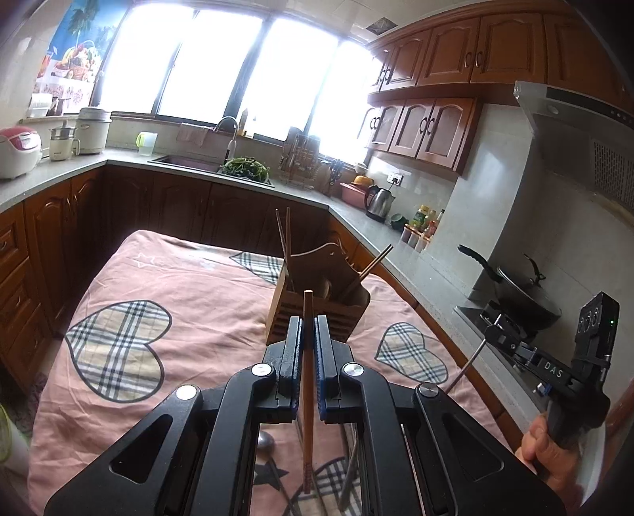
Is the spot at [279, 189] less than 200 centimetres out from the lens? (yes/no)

yes

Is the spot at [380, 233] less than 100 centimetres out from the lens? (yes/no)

no

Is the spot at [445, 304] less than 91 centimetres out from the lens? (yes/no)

yes

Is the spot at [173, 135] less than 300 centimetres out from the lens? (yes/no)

yes

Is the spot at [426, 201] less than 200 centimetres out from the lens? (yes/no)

yes

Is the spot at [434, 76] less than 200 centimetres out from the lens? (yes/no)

yes

